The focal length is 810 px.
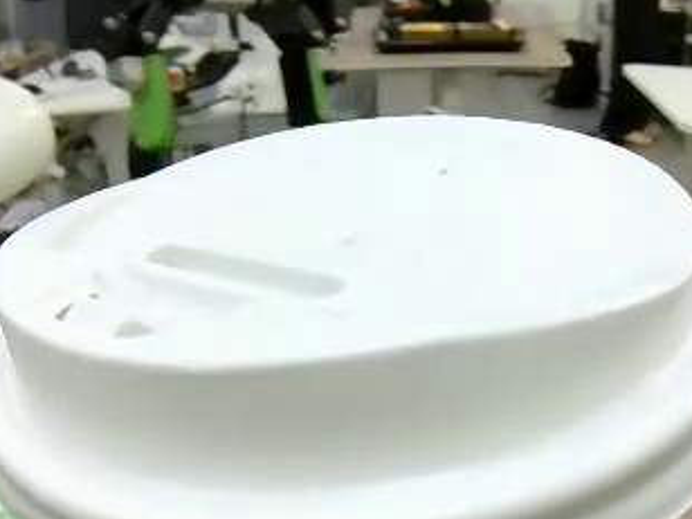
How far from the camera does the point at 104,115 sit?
220.1 centimetres

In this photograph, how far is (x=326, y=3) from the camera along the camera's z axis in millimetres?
410

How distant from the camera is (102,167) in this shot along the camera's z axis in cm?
242.3

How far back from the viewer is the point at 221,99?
2135 mm

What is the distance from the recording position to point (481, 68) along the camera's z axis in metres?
1.921

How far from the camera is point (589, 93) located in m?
4.932

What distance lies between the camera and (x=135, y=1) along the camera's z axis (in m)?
0.331
